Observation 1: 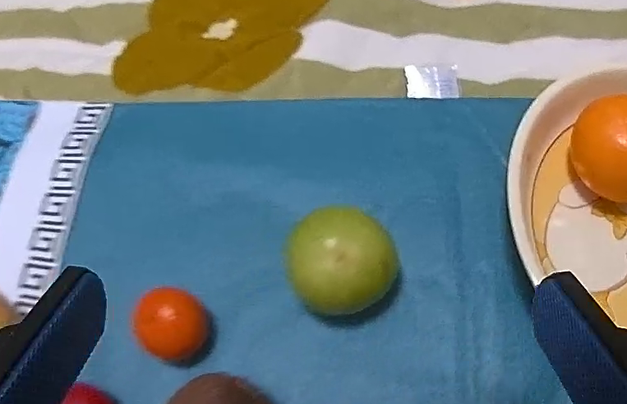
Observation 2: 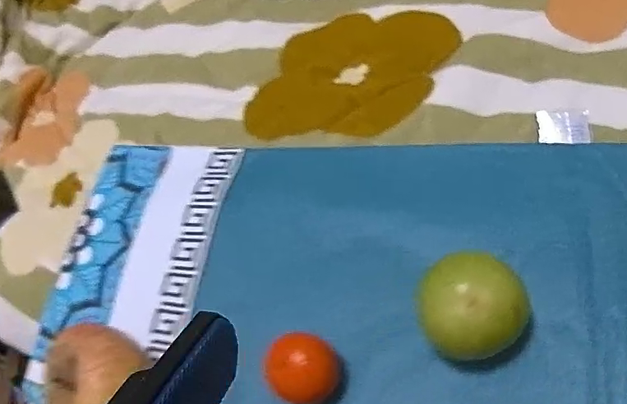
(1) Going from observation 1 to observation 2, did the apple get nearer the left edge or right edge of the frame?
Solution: Right edge.
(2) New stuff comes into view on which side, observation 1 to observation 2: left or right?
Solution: Left.
